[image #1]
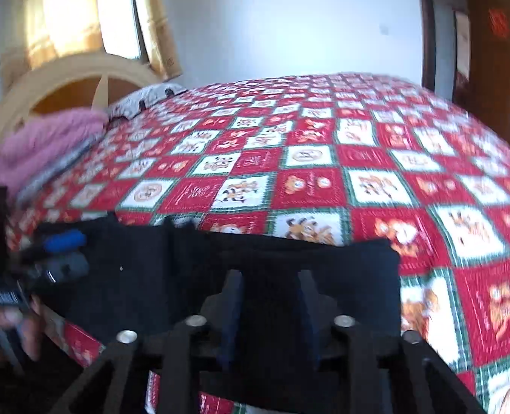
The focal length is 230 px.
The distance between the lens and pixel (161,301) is 20.4 cm.
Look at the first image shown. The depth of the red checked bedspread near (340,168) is 32.5 cm.
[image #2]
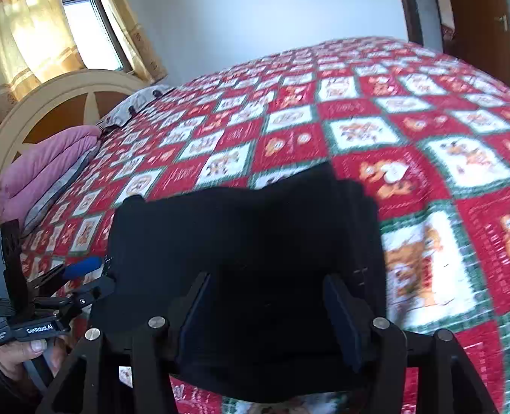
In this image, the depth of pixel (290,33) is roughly 176.7 cm.
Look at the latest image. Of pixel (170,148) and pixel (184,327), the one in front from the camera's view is pixel (184,327).
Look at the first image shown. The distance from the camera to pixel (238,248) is 22.6 cm.
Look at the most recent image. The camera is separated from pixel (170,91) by 135.4 cm.
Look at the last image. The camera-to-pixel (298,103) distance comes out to 40.8 cm.
